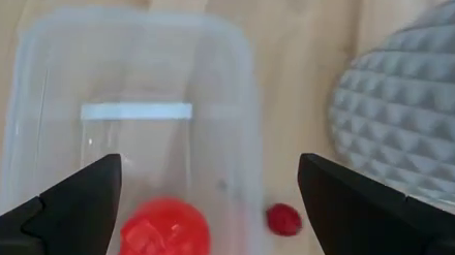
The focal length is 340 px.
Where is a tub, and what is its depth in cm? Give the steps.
Pixel: (130, 118)
Edges: (5, 150), (261, 150)
Size in pixels = 261 - 5 = 256 px
True size ≈ 18.9 cm
Distance from the camera = focal length · true size / size in pixels = 340 · 18.9 / 256 = 25.1 cm
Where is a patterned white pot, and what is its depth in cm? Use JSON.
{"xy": [424, 118], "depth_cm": 18.5}
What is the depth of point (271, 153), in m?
0.262
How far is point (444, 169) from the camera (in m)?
0.195
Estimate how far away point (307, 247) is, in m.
0.249
